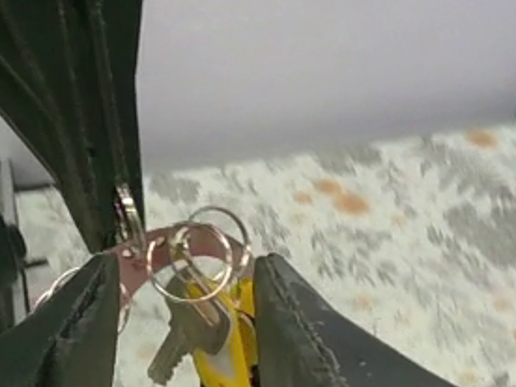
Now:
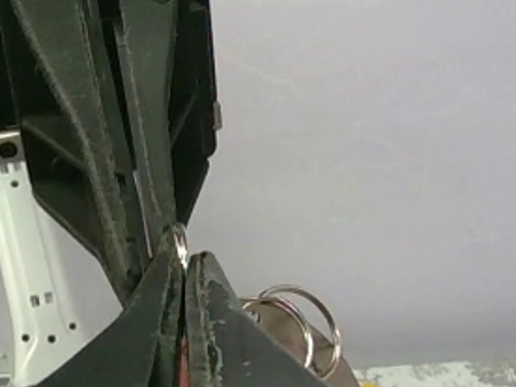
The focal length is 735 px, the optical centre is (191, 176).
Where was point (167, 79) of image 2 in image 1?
moved
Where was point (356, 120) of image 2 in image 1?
out of view
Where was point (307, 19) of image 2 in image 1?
out of view
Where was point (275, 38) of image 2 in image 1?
out of view
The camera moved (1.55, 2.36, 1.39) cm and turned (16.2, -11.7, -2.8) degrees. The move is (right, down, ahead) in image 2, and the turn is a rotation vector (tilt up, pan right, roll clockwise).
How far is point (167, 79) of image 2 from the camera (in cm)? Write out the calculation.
Match in image 1: it moved, so can't triangulate
Depth by eye ~ 18.2 cm
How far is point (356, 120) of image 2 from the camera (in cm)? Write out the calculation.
Match in image 1: out of view, so can't triangulate
Depth by eye ~ 79.3 cm
